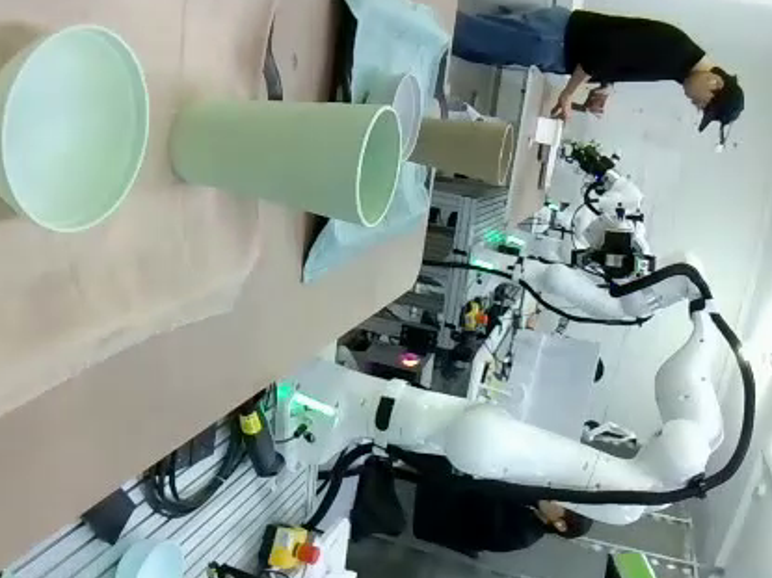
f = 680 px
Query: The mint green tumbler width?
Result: 7.2 centimetres
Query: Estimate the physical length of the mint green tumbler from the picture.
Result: 17.5 centimetres
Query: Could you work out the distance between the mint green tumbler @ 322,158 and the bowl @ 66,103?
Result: 17.3 centimetres
